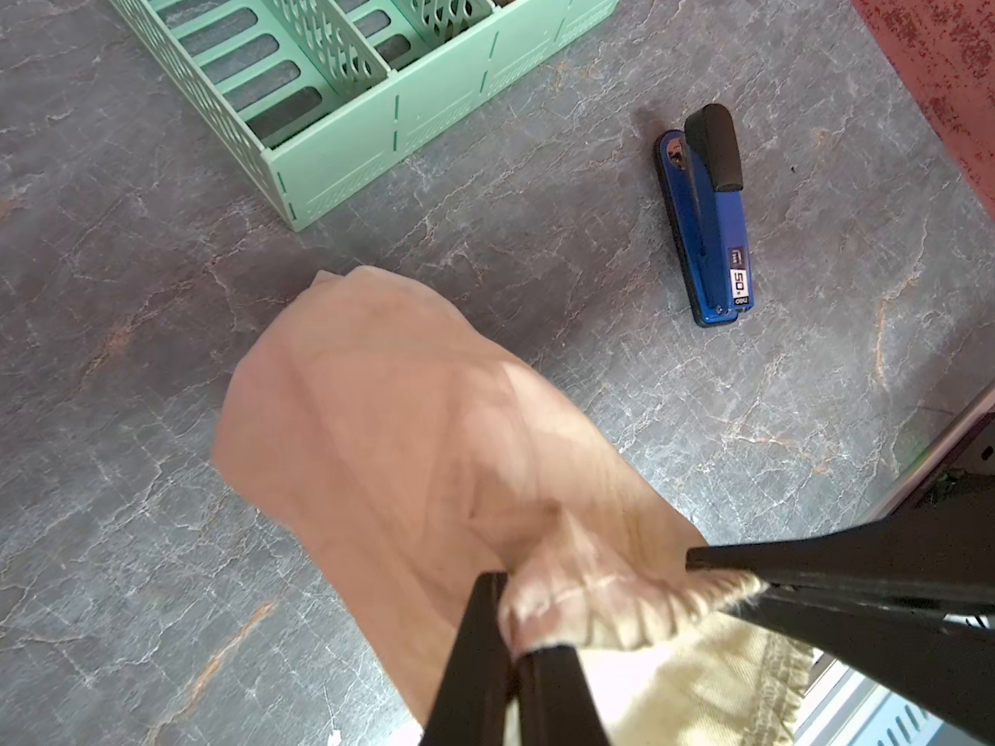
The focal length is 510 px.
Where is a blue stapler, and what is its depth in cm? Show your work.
Pixel: (700, 169)
Endpoints: (690, 115), (726, 323)
Apparent size = √((726 - 690)² + (323 - 115)²) = 211 px
Actual size ≈ 15.0 cm
Depth = focal length × actual size / apparent size = 510 × 15.0 / 211 = 36.3 cm
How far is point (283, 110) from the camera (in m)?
0.35
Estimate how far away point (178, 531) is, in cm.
28.3
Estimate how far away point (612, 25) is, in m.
0.45
